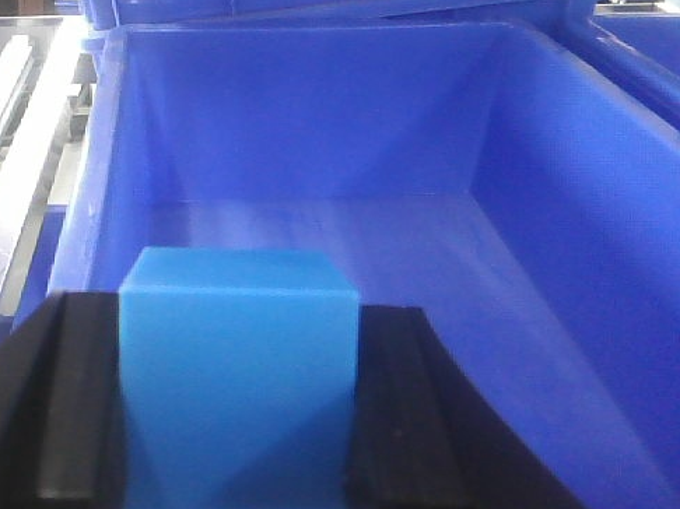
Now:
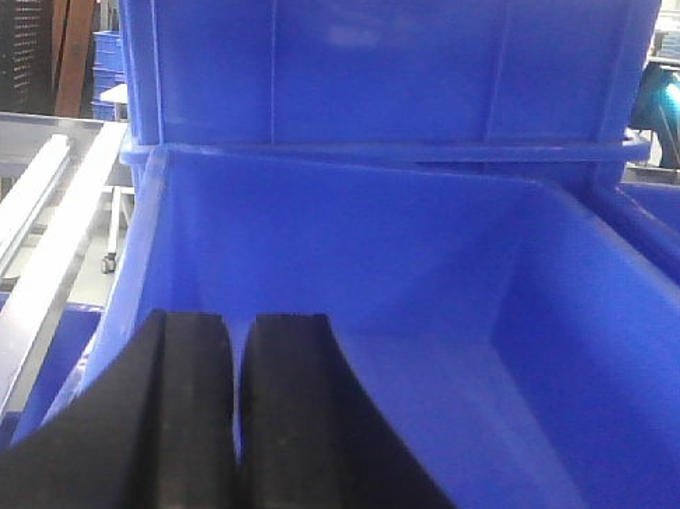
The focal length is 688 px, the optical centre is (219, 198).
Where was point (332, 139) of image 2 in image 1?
[295, 3]
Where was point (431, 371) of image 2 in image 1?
[413, 226]
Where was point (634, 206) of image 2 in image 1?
[608, 37]
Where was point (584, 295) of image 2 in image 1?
[558, 133]
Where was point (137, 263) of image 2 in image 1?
[102, 148]
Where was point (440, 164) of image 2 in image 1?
[408, 17]
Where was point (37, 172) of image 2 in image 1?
[1, 77]
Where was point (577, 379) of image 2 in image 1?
[553, 216]
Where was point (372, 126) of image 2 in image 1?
out of view
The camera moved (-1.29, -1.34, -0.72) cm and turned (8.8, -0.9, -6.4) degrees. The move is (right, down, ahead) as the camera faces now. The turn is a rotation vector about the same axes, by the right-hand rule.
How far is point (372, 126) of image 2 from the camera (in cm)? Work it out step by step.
Match in image 1: out of view, so can't triangulate
Depth ≈ 61.9 cm
